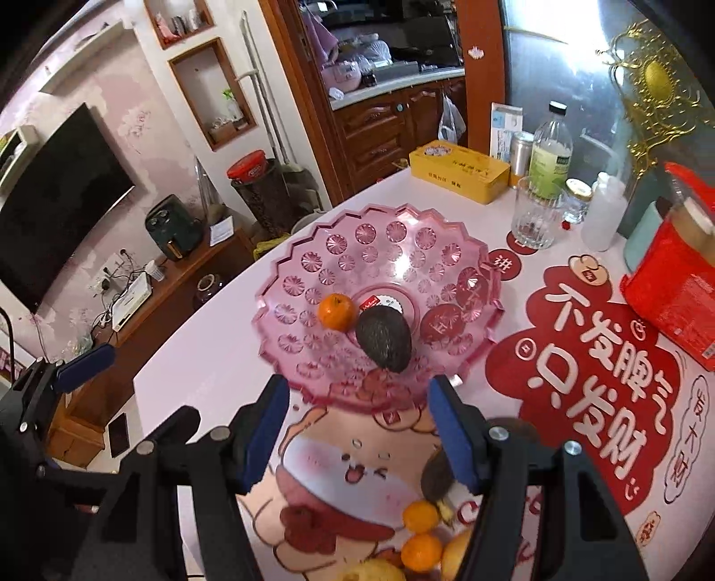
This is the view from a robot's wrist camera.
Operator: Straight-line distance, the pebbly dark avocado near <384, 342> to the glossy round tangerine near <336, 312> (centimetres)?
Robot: 7.9
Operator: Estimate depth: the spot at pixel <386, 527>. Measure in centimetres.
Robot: 20.7
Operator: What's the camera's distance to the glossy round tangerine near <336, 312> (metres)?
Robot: 0.316
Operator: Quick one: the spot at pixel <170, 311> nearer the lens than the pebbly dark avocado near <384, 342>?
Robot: No.
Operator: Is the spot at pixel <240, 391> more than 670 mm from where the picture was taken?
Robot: No.
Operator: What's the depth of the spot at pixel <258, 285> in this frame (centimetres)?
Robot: 42.3
